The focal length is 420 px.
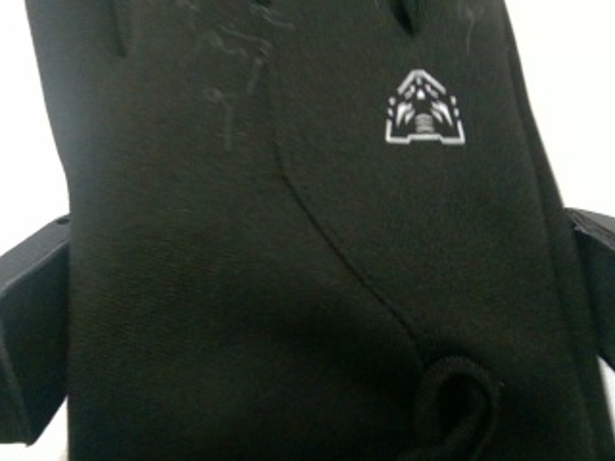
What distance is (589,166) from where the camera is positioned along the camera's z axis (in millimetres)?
109

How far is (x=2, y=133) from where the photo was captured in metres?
0.113

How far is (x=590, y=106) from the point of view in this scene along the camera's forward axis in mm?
113

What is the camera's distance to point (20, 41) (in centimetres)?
11.9

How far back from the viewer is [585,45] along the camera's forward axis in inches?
4.59

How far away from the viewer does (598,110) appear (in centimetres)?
11.3

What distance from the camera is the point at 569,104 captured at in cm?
11.3

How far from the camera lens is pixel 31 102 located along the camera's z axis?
0.378ft
